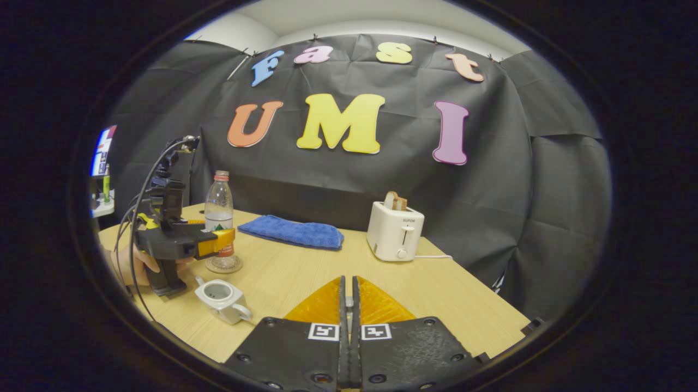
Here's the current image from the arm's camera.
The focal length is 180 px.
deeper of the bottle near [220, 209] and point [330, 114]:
point [330, 114]
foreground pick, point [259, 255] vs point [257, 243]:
point [259, 255]
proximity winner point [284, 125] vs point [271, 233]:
point [271, 233]
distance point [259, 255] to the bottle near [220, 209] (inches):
7.6
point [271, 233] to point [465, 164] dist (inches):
29.3
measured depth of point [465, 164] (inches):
21.8
